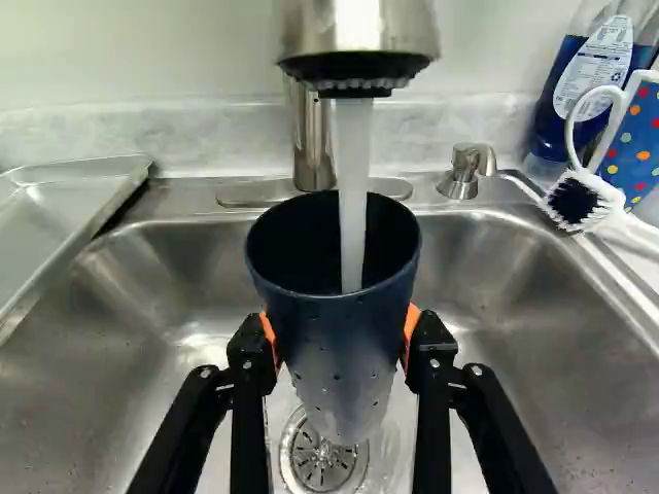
### how far away is the dark blue cup at (340, 319) from the scrub brush at (577, 201)
Reply in plain English.
Roughly 31.4 cm in a straight line.

### the depth at the faucet at (357, 41)? Reply in plain English.
About 5.8 cm.

### How far into the scene is the dark blue cup at (340, 319), counting from the camera? Reply in plain English.
8.1 cm or so.

### Compare the blue soap bottle at (587, 82) with the metal tray at (62, 211): which one is closer to the camera? Reply in plain English.
The nearer one is the blue soap bottle.

### Checking: how far is the spot at pixel (475, 249) from my camera right now? Reply in plain English.
That's 32.1 cm.

